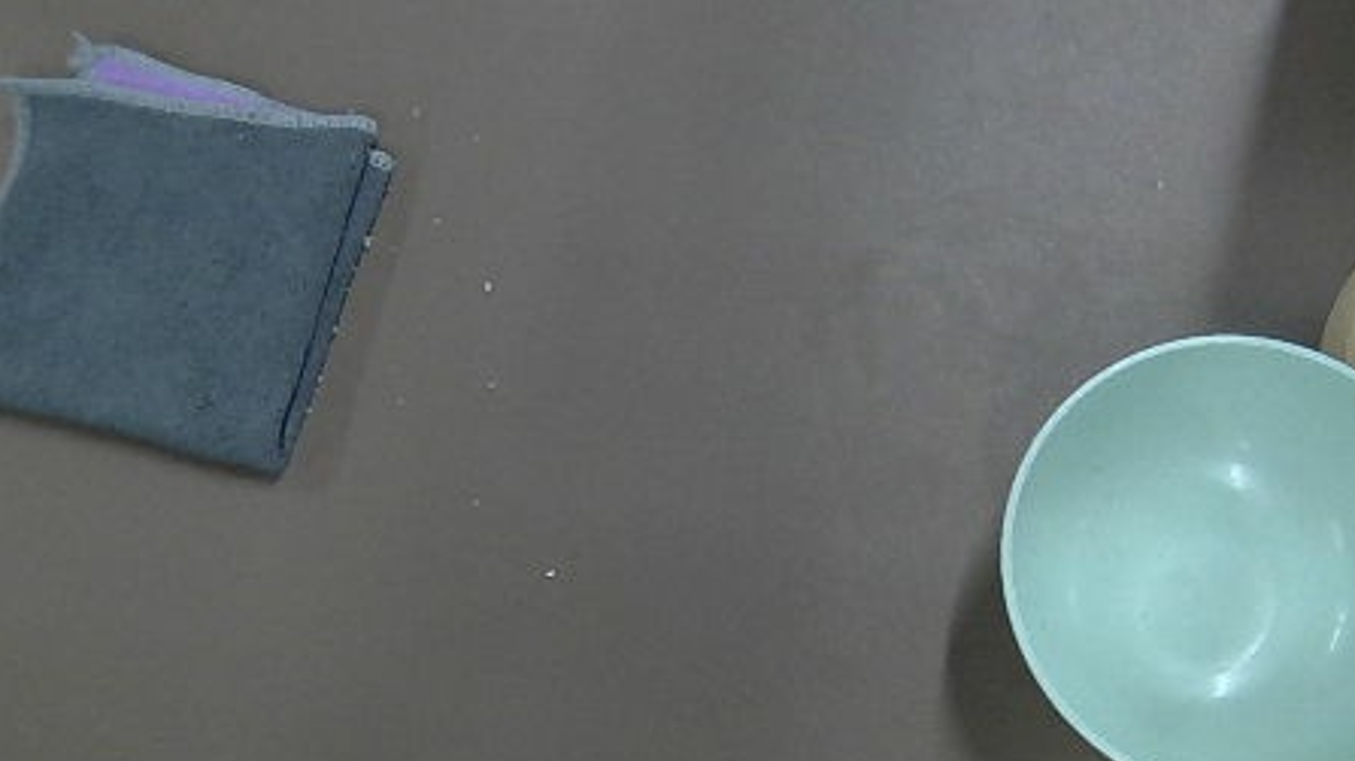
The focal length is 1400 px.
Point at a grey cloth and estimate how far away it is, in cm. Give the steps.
Location: (153, 283)
Endpoints: (119, 435), (208, 79)
Size in pixels = sqrt((208 - 119)**2 + (435 - 79)**2) = 367 px
Real size ~ 12.9 cm
Distance from the camera = focal length * real size / size in pixels = 1400 * 12.9 / 367 = 49.2 cm
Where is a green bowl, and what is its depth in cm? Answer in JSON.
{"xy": [1244, 556], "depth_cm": 43.5}
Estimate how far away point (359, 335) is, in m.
0.474
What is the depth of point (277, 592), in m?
0.457
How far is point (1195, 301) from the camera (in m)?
0.466
